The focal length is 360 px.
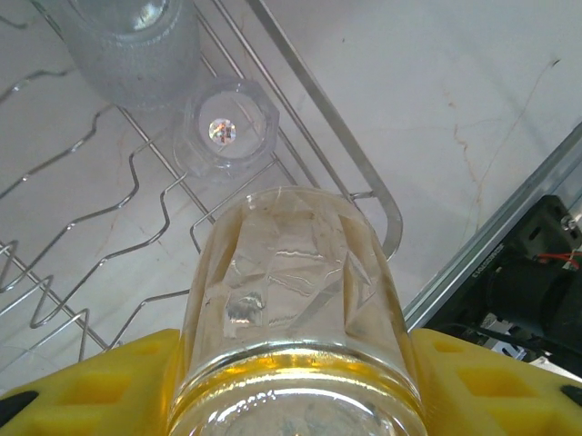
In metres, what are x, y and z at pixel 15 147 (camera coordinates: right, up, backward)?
(-0.182, 0.046, -0.232)

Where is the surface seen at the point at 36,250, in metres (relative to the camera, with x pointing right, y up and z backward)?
(-0.175, -0.023, -0.243)

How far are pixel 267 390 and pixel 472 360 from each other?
0.04 meters

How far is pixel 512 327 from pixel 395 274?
14.0 centimetres

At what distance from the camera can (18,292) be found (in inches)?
9.59

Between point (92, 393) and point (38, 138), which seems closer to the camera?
point (92, 393)

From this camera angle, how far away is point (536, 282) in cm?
28.9

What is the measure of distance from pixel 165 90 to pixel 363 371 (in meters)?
0.18

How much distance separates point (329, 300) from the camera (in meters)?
0.08

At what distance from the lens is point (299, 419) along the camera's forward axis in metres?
0.07

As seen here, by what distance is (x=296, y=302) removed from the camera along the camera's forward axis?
78 millimetres

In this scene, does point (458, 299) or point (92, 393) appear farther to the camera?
point (458, 299)

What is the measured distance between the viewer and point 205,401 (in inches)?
2.57

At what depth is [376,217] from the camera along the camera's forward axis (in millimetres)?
311

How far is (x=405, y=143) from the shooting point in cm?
30.9

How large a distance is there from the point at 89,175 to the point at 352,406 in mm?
244

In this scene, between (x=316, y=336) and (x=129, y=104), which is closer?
(x=316, y=336)

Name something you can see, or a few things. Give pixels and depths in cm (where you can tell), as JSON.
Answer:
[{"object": "amber cup", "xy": [291, 291], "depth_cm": 8.1}, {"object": "faceted clear cup", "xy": [223, 136]}, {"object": "frosted cup", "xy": [136, 45], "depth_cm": 15.6}, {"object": "dish rack", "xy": [314, 95], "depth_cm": 28.3}]
